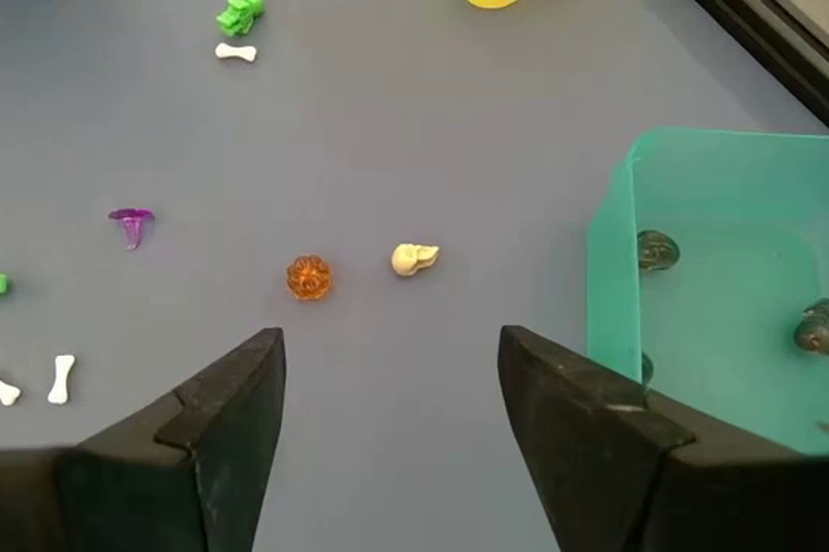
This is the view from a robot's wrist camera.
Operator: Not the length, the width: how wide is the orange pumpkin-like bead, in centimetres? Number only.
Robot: 2.3
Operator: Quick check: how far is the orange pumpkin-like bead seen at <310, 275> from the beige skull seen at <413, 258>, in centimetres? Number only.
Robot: 5.3
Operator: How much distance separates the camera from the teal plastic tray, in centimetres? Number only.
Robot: 23.3
